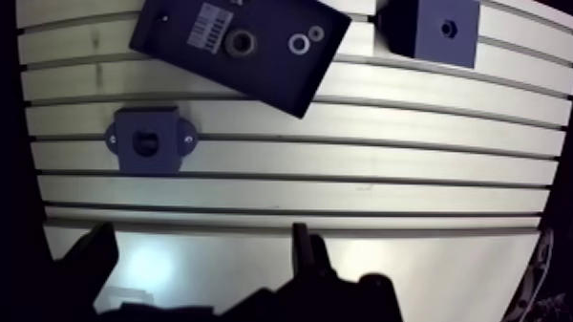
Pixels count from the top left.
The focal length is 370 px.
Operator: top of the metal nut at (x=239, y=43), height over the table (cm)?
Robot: 2.0 cm
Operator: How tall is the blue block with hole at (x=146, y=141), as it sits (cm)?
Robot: 2.6 cm
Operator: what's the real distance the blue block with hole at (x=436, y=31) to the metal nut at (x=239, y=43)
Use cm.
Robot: 21.0 cm
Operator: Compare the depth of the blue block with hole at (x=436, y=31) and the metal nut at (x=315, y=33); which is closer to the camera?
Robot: the blue block with hole
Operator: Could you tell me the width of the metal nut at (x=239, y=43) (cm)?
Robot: 3.5 cm
